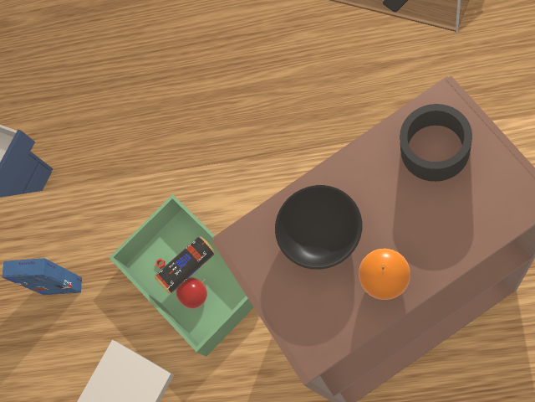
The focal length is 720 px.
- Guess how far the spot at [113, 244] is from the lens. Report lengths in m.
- 1.69 metres
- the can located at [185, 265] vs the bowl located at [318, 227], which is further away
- the can
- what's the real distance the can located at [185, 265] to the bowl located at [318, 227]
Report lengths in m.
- 0.58 metres
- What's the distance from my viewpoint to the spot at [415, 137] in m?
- 1.04 metres
